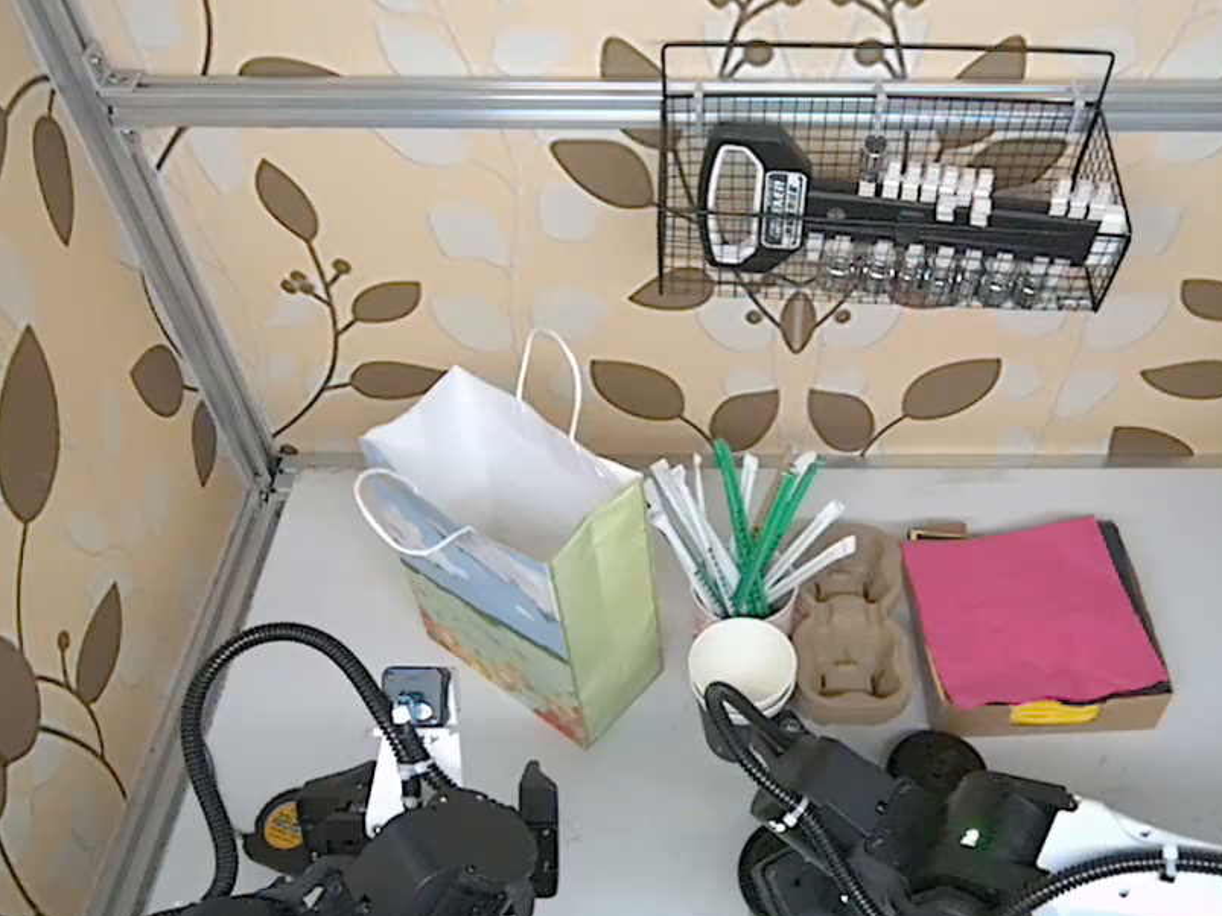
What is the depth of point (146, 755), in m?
1.062
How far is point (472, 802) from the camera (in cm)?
51.0
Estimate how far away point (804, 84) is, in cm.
92.9
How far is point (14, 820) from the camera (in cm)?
86.1
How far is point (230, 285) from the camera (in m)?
1.096
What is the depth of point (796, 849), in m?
0.611
